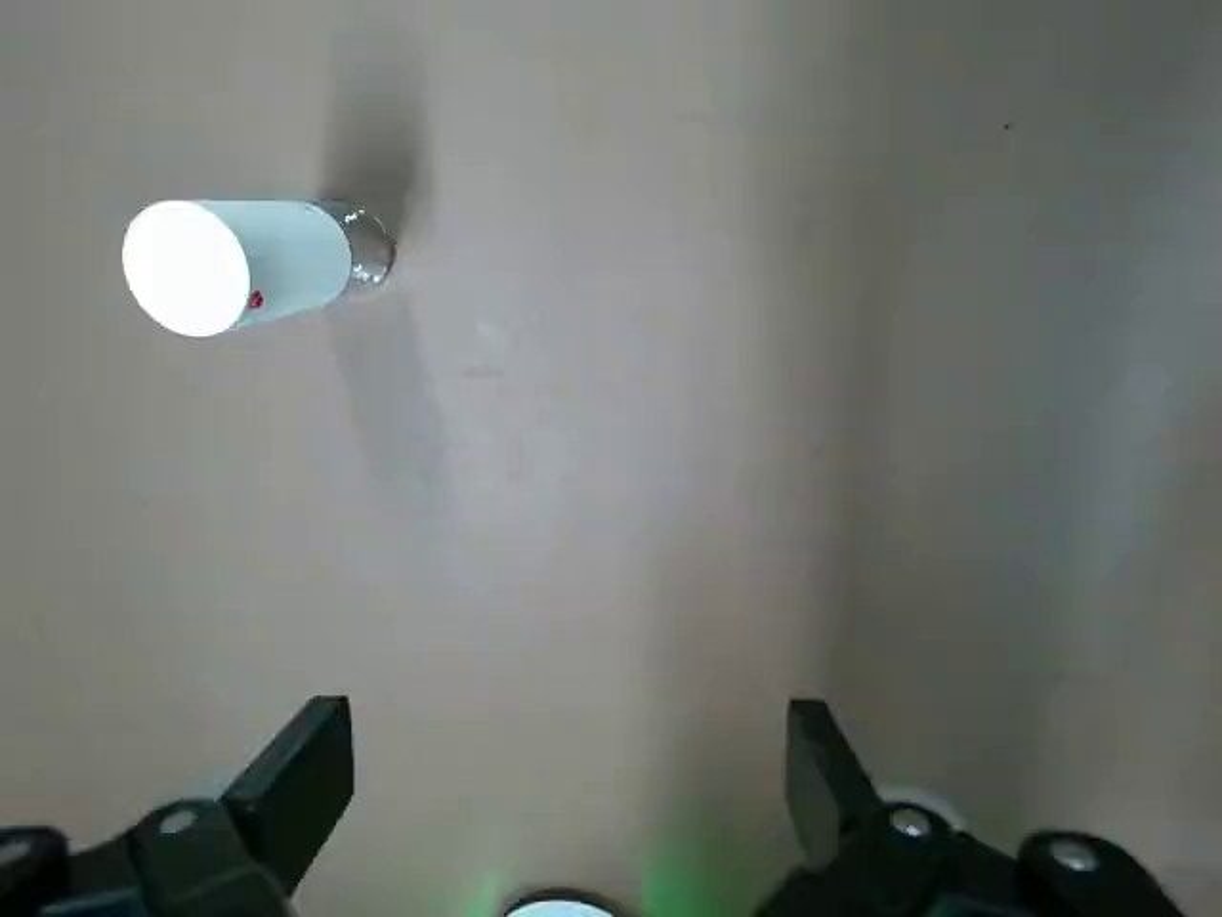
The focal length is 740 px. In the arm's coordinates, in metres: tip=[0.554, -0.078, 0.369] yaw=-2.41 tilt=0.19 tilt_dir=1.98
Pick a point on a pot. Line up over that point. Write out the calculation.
Pot: pixel (247, 266)
Where the gripper would land: (643, 379)
Gap right in the picture ~ -0.170 m
Gap up in the picture ~ 0.086 m
Picture right, in the arm's axes = (cos(yaw), sin(yaw)) = (cos(-2.41), sin(-2.41)) = (-0.744, -0.668)
Picture up, in the arm's axes = (-sin(yaw), cos(yaw)) = (0.668, -0.744)
Move = gap right * picture right + gap up * picture up = -0.170 * (-0.744, -0.668) + 0.086 * (0.668, -0.744) = (0.184, 0.050) m
Target = tip + move = (0.554, -0.078) + (0.184, 0.050) = (0.738, -0.028) m
Distance to move = sqrt(0.184**2 + 0.050**2) = 0.191 m
Lined up before the move (within 0.02 m)? 0.191 >= 0.02, so no
